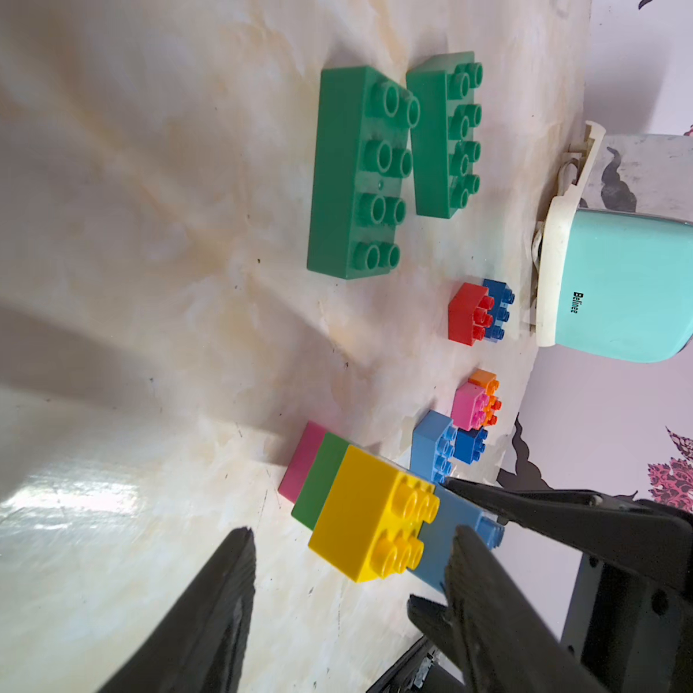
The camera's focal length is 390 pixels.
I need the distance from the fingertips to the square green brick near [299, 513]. ~47 millimeters
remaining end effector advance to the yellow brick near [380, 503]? ~19 millimeters
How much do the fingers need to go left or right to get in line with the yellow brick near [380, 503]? right by 10 millimeters
